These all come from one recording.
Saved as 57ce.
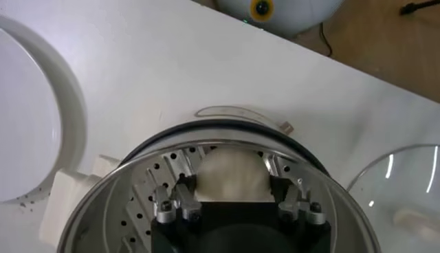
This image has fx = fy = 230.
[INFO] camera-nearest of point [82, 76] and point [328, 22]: Point [82, 76].
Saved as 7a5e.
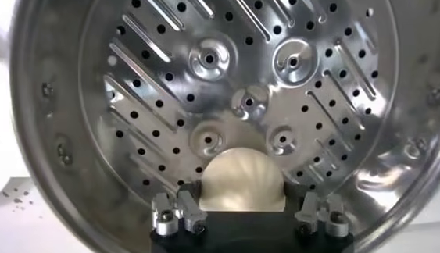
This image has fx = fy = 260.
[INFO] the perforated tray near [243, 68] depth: 8.6in.
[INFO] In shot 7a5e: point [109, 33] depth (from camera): 7.9in.
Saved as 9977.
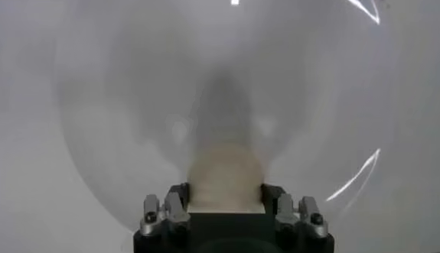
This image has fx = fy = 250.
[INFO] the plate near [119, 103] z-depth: 9.3in.
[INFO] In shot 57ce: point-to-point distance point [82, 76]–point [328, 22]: 43.2in.
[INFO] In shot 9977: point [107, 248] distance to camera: 9.8in.
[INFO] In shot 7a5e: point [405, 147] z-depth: 8.7in.
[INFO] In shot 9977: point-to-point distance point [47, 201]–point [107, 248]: 3.0in.
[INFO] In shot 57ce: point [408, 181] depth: 16.4in.
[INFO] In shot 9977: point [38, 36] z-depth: 9.3in.
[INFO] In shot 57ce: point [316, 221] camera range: 5.8in.
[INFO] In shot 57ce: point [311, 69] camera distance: 14.7in.
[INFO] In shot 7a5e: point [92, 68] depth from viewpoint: 8.1in.
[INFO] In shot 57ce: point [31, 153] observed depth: 15.4in.
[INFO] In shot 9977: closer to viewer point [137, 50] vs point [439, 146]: Point [137, 50].
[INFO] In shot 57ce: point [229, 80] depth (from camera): 14.9in.
